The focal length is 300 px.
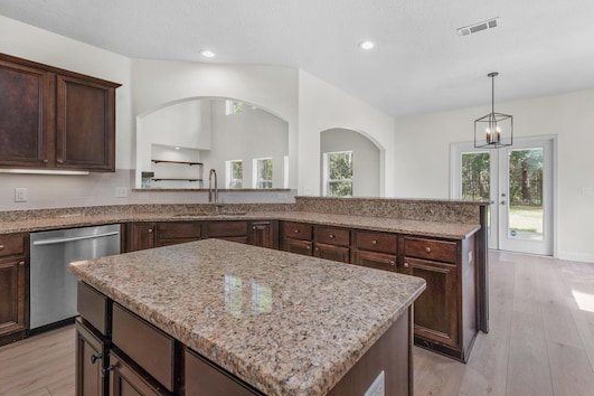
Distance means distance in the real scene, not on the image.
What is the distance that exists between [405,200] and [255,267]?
6.66 ft

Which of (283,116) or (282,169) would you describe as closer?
(283,116)

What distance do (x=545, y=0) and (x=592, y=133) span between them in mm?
3336

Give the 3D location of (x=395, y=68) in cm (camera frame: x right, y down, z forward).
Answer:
(129, -169, 371)

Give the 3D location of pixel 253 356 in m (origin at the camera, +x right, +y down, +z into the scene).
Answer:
(-0.08, 0.29, 0.58)

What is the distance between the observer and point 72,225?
104 inches

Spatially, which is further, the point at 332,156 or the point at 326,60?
the point at 332,156

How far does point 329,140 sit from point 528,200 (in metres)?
4.11

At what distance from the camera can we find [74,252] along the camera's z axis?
2637mm

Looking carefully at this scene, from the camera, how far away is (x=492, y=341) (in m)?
2.29

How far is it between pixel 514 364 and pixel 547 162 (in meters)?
4.21

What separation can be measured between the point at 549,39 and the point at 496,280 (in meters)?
2.80

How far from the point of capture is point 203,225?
125 inches

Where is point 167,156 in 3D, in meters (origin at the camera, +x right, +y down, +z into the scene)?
(-3.43, -1.15, 8.17)

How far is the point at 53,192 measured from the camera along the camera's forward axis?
311 centimetres

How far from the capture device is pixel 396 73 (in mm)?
3865

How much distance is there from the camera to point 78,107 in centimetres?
294

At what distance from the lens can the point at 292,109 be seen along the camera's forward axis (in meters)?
3.86

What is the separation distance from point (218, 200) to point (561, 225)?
533 cm

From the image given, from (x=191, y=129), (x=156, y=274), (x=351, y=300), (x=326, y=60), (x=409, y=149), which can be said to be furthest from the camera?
(x=191, y=129)

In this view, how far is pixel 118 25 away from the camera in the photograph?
2.86m

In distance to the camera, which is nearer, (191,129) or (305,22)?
(305,22)

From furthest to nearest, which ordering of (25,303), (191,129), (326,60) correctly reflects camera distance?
1. (191,129)
2. (326,60)
3. (25,303)
